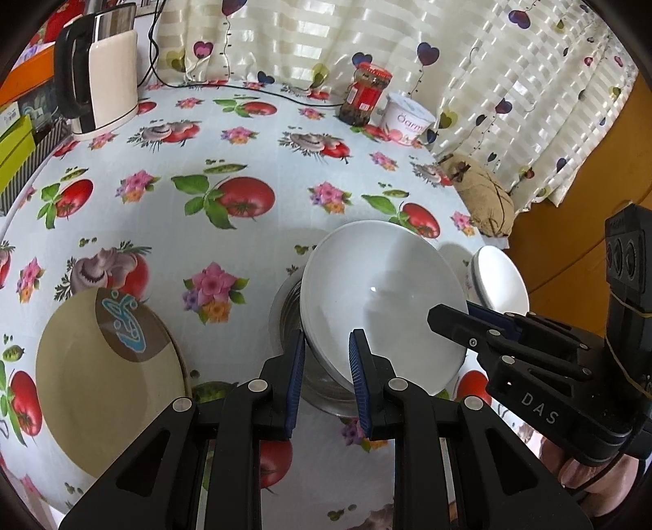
nearer item, point (441, 269) vs point (290, 165): point (441, 269)
distance from point (462, 356) to point (290, 165): 294 mm
Euclidean point (161, 195)–point (356, 285): 232 mm
more distant of point (161, 195) / point (265, 339): point (161, 195)
point (356, 285) z distance from camera: 171 mm
point (512, 406) depth estimate: 69 mm
